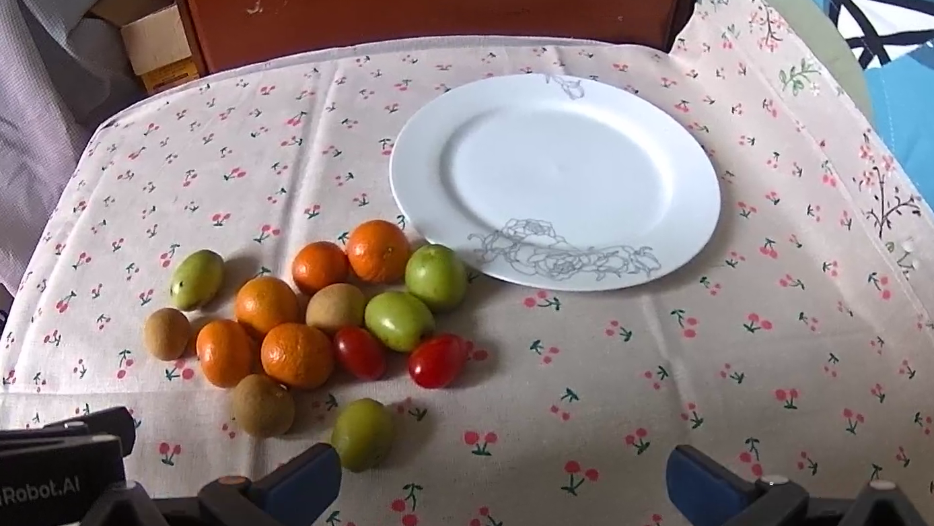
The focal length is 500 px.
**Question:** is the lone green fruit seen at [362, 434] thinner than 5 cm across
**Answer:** Yes

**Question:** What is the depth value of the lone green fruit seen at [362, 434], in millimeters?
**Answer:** 192 mm

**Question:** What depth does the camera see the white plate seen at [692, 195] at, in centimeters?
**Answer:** 28.5 cm

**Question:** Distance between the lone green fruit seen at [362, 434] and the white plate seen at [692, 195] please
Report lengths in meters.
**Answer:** 0.232 m

